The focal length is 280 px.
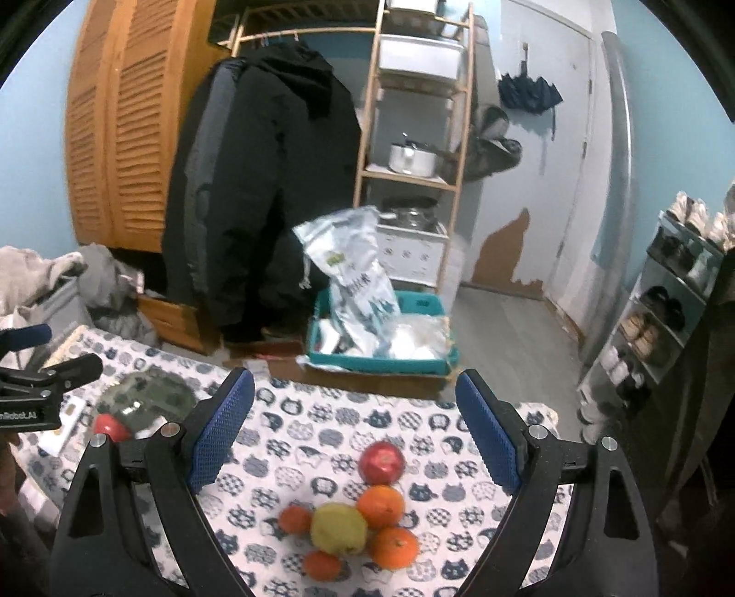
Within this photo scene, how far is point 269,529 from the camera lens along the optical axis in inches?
10.65

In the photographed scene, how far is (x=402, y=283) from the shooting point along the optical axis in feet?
2.849

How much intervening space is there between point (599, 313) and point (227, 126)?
171.6 cm

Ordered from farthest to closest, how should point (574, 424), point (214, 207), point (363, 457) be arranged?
point (574, 424), point (214, 207), point (363, 457)

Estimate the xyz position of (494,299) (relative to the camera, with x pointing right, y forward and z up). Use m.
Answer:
(0.876, 1.636, -0.016)

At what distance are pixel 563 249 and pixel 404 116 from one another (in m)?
1.362

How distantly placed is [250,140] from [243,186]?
11.1 cm

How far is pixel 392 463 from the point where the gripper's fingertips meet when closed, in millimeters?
291

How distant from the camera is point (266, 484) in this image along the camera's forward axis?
1.075 feet

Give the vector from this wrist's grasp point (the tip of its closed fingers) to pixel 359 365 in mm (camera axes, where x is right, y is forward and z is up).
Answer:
(9, 485, -114)

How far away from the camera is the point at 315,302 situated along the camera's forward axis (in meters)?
0.766

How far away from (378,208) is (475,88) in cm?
53.5

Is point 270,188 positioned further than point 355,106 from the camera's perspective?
No

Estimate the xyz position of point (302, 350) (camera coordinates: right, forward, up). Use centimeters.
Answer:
(-17.1, 89.0, -17.2)

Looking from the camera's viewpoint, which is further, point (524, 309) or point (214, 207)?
point (524, 309)

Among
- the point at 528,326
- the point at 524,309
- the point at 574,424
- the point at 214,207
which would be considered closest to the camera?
the point at 214,207

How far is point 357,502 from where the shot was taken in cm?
30.3

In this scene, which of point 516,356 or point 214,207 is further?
point 516,356

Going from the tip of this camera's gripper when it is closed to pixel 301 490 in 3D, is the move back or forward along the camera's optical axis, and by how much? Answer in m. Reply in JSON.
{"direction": "forward", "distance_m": 0.205}

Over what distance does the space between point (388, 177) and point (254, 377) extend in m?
0.629

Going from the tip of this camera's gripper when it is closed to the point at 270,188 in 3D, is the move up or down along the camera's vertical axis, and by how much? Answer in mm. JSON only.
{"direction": "up", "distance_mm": 287}

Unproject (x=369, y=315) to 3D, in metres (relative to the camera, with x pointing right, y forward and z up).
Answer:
(0.033, 0.663, -0.043)

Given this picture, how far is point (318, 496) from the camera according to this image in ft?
1.089

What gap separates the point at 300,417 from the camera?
44.0 centimetres

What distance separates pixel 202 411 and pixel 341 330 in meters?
0.627

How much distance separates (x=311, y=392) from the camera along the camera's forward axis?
1.561ft

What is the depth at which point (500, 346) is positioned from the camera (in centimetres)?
124.9
